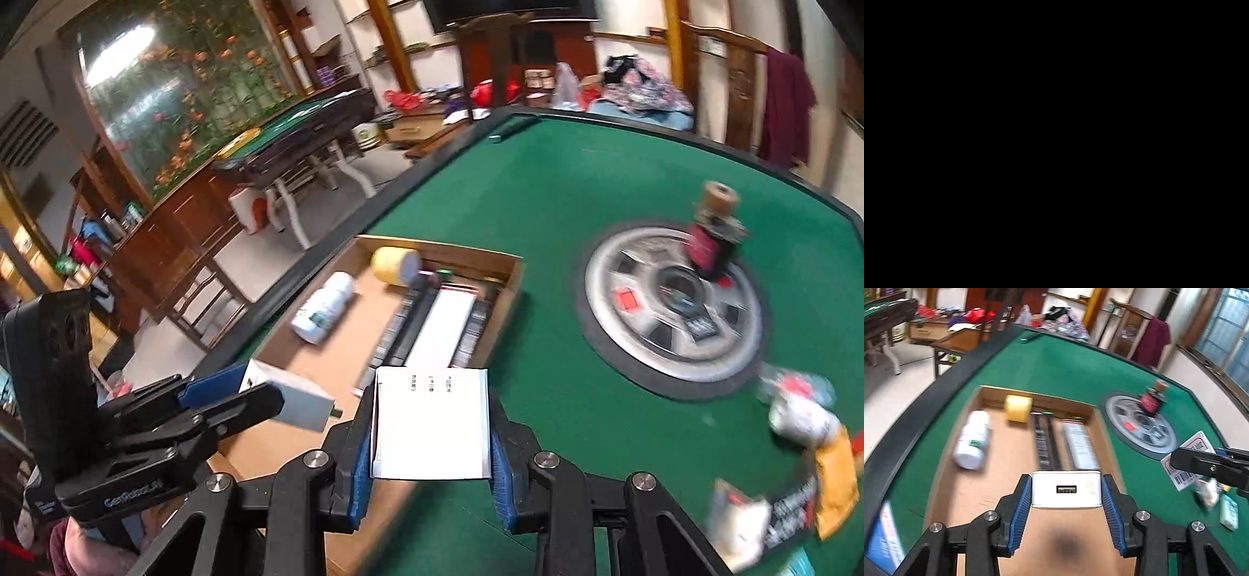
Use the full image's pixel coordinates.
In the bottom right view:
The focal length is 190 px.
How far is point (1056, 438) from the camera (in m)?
0.292
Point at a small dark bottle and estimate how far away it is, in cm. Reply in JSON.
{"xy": [1152, 401], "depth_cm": 42.2}
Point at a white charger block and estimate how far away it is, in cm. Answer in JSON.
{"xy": [1066, 489], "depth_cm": 11.0}
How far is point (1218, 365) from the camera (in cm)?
131.3
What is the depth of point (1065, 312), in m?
1.630
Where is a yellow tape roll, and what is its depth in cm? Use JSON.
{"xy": [1018, 408], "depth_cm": 26.6}
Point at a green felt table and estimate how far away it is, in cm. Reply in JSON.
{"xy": [1067, 367], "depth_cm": 50.1}
